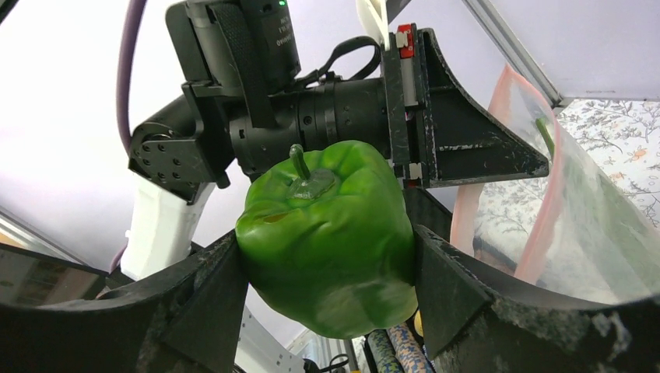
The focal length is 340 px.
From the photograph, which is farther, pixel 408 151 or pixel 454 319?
pixel 408 151

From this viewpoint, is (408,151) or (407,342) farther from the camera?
(407,342)

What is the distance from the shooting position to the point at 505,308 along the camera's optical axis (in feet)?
0.216

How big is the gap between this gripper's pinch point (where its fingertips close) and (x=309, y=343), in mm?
782

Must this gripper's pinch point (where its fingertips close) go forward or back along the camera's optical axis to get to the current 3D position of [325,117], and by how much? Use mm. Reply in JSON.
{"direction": "forward", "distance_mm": 63}

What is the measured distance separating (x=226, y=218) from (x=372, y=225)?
0.720 m

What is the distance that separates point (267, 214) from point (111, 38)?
70.7 centimetres

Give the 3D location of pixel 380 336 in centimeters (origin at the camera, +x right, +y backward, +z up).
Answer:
(8.7, -61.2, -26.6)

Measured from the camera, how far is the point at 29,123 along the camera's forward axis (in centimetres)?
65.7

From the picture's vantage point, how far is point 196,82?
212mm

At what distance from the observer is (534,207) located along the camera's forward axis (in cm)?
59.5

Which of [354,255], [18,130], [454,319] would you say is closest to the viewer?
[454,319]

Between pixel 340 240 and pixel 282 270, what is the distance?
0.022m

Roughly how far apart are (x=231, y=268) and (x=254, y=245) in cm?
1.1

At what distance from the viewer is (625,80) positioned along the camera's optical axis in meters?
0.594

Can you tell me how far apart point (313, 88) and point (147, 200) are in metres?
0.178

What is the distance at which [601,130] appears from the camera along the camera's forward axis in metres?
0.600

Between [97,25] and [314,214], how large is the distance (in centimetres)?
73.4

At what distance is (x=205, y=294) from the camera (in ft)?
0.302

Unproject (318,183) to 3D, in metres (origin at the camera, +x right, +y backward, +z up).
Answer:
(-0.006, -0.129, 0.003)

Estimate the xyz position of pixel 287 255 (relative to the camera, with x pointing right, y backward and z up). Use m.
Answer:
(-0.015, -0.113, -0.022)

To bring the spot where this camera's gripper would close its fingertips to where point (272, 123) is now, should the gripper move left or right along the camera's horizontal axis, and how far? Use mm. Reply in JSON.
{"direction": "left", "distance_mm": 38}

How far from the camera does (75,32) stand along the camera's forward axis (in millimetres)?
618

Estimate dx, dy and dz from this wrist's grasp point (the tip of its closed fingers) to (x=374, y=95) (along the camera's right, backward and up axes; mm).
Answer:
(27, -62, 78)

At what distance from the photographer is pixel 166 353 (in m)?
0.072

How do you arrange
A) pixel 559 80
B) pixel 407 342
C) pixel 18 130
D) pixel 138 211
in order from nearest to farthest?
pixel 138 211 < pixel 407 342 < pixel 18 130 < pixel 559 80
